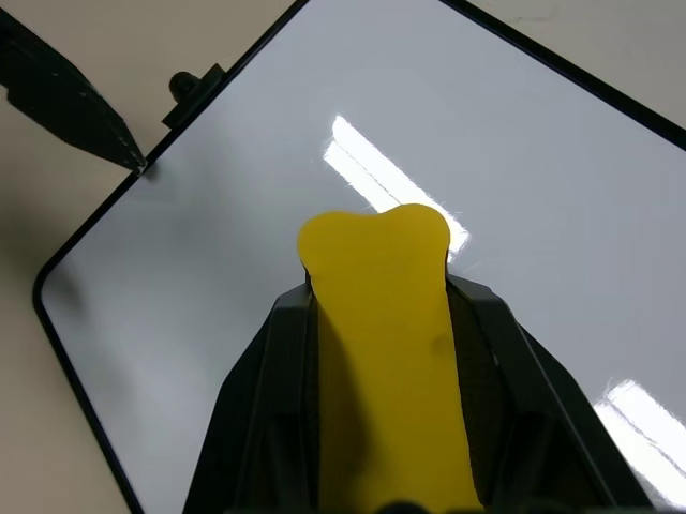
Measured from the camera, the farther of the spot at 522,484 and the spot at 44,77 is the spot at 44,77.
distance from the spot at 650,115 to the spot at 296,397 is roughly 13 cm
The estimated depth of the spot at 24,104 from the camera is 15 cm.
